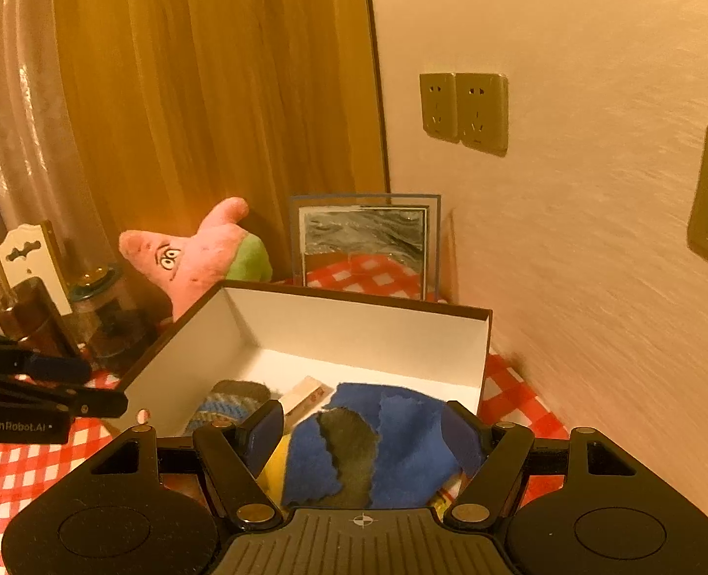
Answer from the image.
* **depth to the spot at pixel (x=527, y=270) (millimeters):** 364
* **the spot at pixel (x=387, y=196) depth (from camera) (millimeters):** 479
* **range to the spot at pixel (x=424, y=538) (millimeters):** 47
* **the spot at pixel (x=564, y=307) depth (millimeters):** 319
* **nearest pick (the spot at pixel (x=195, y=408), the spot at pixel (x=500, y=152)):** spot at pixel (x=500, y=152)
* **the spot at pixel (x=424, y=538) ↔ the spot at pixel (x=564, y=307) distance (millimeters):** 336
* **depth of the spot at pixel (x=331, y=30) (millimeters):** 477
